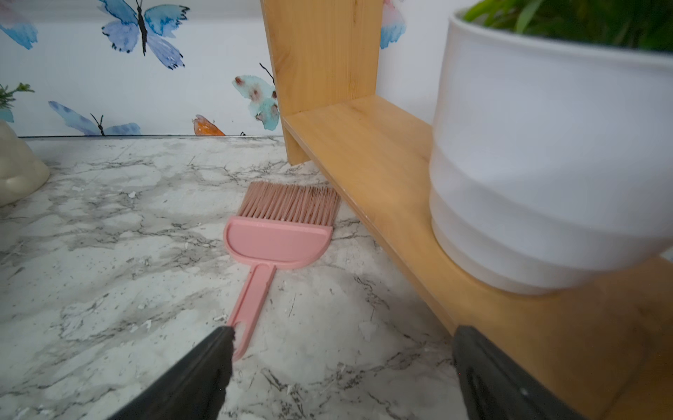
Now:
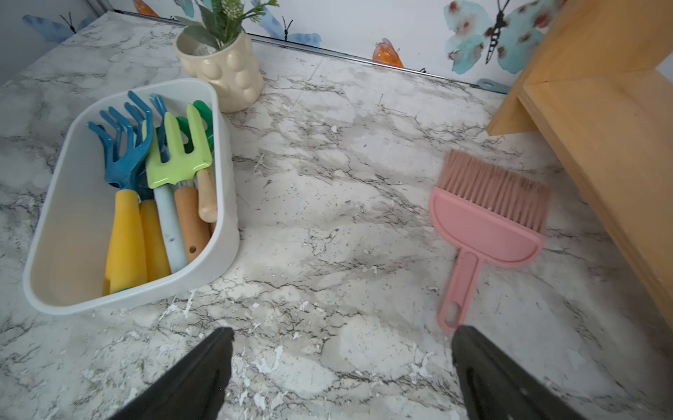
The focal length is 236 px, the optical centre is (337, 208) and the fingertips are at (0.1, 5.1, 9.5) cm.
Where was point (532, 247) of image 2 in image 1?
[322, 240]
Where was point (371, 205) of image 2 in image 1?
[159, 255]
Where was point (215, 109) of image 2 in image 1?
out of view
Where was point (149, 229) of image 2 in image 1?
out of view
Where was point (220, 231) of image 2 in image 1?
out of view
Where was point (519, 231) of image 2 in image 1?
[308, 230]
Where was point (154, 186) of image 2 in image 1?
out of view
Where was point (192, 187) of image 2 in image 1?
out of view
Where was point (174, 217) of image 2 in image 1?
out of view
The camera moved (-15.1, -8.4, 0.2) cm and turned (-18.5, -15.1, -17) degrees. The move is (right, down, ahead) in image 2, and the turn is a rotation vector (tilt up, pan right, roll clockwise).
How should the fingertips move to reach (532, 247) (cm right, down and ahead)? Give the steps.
In image 1: (322, 240)
Lens distortion: small
Corrected for the turn = (322, 240) rotated by (18.5, 15.1, 17) degrees = (387, 167)
Disparity in x = 387 − 532 = -145 px
Pixels from centre = 387 − 337 = 50 px
Depth = (focal length × move right − pixels from centre × move ahead) / disparity = (236 × (-15.1) − 50 × 0.2) / (-145) = (-3563.6 − 10) / (-145) = -3573.6 / (-145) = 24.6 cm
Right of the camera ≈ 20.3 cm
Down from the camera ≈ 3.9 cm
From the fingertips = (right, down, depth) − fingertips = (20.3, 3.9, 24.6) − (0.1, 5.1, 9.5) = (20.2, -1.2, 15.1) cm
Would closing now pinch that exact spot? no
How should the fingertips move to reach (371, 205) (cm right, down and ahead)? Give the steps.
In image 1: (159, 255)
Lens distortion: small
Corrected for the turn = (159, 255) rotated by (18.5, 15.1, 17) degrees = (245, 138)
Disparity in x = 245 − 371 = -126 px
Pixels from centre = 245 − 337 = -92 px
Depth = (focal length × move right − pixels from centre × move ahead) / disparity = (236 × (-15.1) − (-92) × 0.2) / (-126) = (-3563.6 − (-18.4)) / (-126) = -3545.2 / (-126) = 28.1 cm
Right of the camera = (x − centre x) × depth / focal length = (371 − 337) × 28.1 / 236 = 4.0 cm
Down from the camera = (y − centre y) × depth / focal length = (205 − 208) × 28.1 / 236 = -0.4 cm
From the fingertips = (right, down, depth) − fingertips = (4.0, -0.4, 28.1) − (0.1, 5.1, 9.5) = (3.9, -5.5, 18.6) cm
Would closing now pinch that exact spot? no
